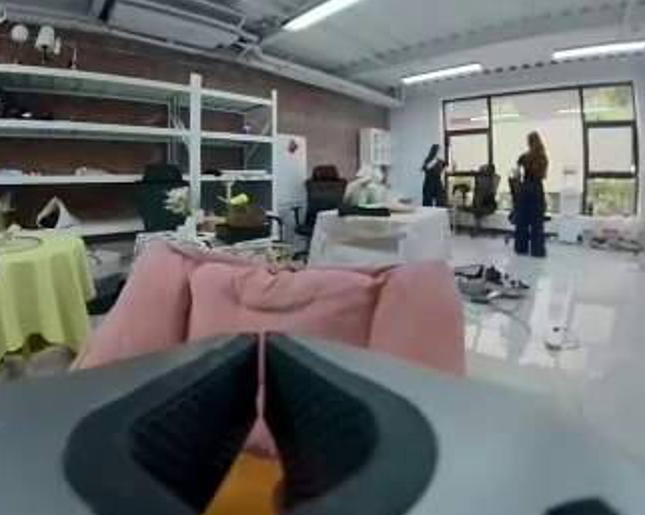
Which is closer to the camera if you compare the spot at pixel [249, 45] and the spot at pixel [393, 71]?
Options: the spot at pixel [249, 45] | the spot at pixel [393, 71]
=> the spot at pixel [249, 45]
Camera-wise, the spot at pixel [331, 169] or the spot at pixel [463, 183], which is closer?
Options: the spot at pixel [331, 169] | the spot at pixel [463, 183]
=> the spot at pixel [331, 169]
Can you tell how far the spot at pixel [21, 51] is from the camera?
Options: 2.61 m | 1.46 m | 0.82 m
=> 1.46 m
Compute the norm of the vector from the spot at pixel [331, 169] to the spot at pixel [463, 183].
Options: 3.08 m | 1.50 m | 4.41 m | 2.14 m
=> 3.08 m
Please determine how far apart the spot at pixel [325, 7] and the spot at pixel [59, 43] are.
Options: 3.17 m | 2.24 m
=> 2.24 m
